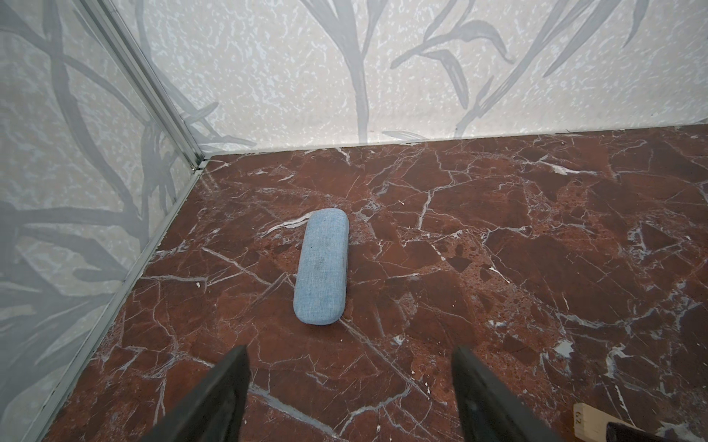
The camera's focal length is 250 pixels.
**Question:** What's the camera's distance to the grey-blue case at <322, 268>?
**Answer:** The camera is 305mm from the grey-blue case at <322, 268>.

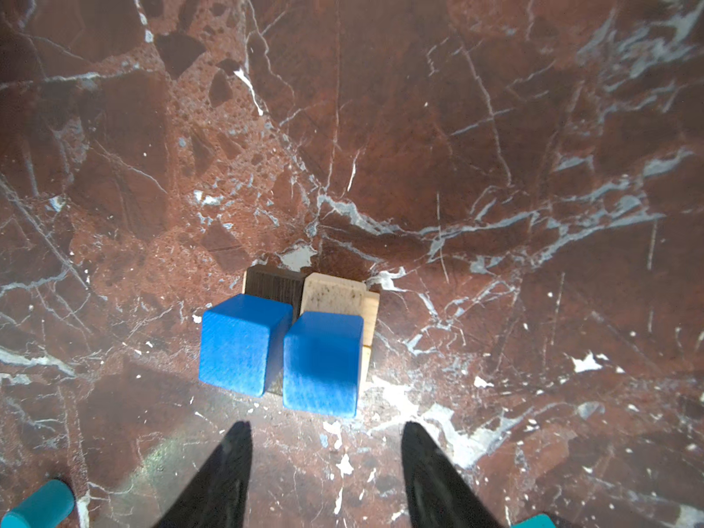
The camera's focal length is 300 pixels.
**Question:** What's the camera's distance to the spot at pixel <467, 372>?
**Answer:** The camera is 169mm from the spot at pixel <467, 372>.

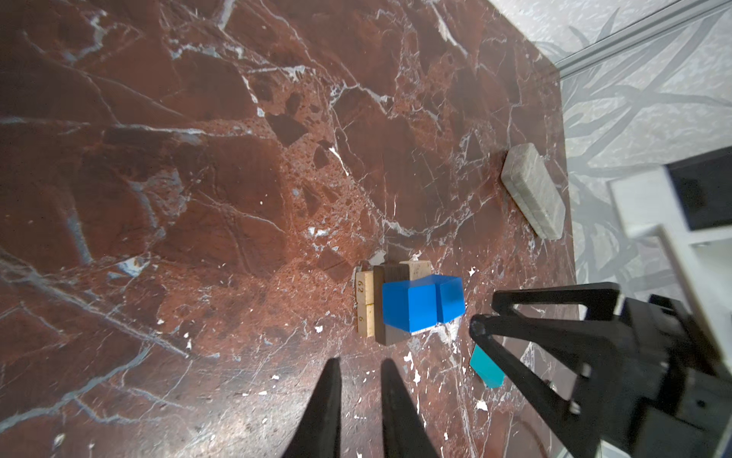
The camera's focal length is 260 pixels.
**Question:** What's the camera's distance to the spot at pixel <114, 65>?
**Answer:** The camera is 143mm from the spot at pixel <114, 65>.

